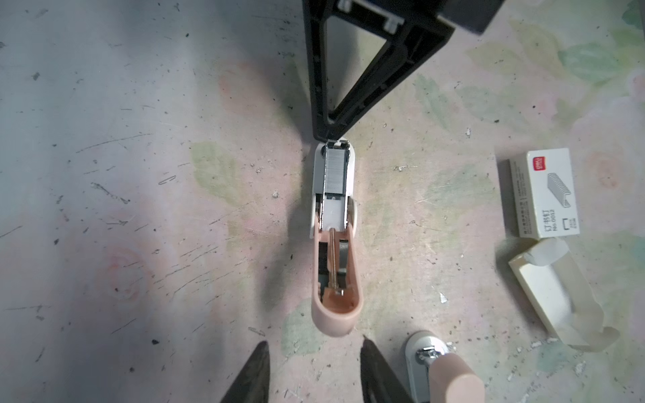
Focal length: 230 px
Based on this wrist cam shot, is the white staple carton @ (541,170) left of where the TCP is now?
no
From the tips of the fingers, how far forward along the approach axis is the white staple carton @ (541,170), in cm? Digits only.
8.7
